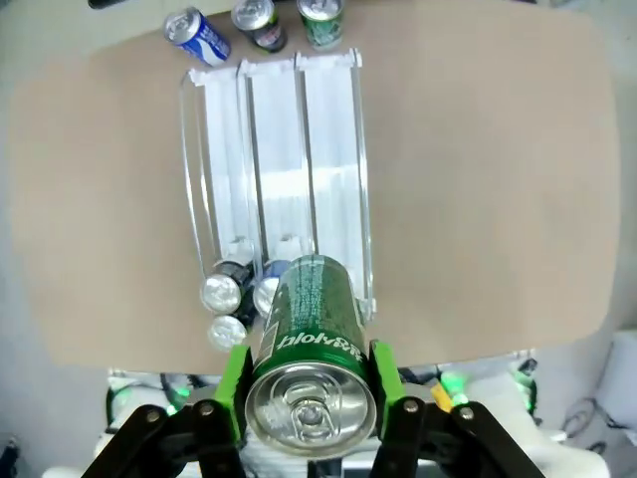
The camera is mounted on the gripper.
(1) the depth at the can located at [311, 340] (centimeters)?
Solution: About 14.0 centimeters.
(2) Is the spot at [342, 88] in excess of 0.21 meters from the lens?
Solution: Yes.
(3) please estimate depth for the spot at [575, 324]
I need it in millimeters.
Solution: About 549 millimeters.
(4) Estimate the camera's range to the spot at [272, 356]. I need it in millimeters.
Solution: About 136 millimeters.
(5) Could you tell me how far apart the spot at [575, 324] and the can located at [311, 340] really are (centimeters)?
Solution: About 64.1 centimeters.
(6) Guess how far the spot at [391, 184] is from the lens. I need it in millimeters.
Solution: About 509 millimeters.
